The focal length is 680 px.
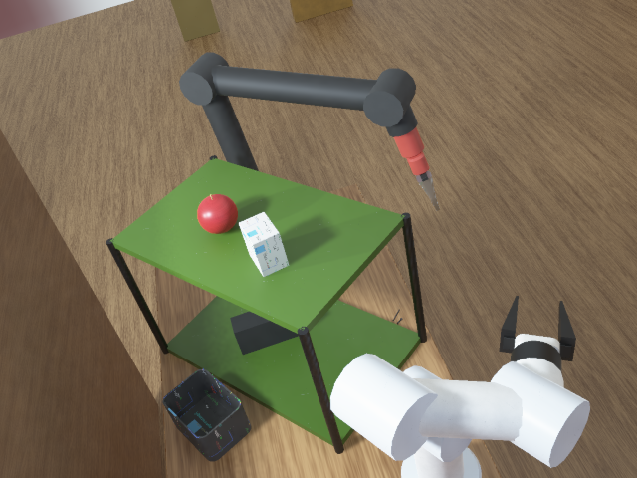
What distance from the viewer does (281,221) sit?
1.225 meters

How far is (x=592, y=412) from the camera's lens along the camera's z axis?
6.199 ft

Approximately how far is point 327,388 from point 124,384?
2.680 ft

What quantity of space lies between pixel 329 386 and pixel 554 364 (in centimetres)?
47.8

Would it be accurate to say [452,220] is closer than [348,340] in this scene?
No

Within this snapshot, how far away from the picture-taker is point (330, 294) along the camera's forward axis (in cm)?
106.1

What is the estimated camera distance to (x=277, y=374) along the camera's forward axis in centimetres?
136.0

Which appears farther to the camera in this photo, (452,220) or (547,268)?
(452,220)

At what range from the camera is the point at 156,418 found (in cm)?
212.3

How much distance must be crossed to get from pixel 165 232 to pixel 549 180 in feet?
6.071

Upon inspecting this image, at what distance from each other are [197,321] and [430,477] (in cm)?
66.2

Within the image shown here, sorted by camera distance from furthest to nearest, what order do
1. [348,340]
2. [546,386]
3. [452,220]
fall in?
[452,220] → [348,340] → [546,386]

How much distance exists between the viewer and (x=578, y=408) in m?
0.877

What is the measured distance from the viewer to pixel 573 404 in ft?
2.859

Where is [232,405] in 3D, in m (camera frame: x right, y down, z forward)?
(-0.168, 0.325, 1.317)

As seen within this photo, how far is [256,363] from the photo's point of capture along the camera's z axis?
139.2 cm

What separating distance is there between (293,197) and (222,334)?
38.5cm

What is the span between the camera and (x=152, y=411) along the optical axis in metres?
2.101

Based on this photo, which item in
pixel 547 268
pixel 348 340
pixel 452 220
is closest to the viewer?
pixel 348 340

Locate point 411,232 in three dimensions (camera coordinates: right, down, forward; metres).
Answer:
(0.162, -0.011, 1.187)

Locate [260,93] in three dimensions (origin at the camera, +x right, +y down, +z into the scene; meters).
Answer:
(-0.117, -0.292, 1.355)

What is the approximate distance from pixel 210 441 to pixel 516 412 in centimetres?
57.7
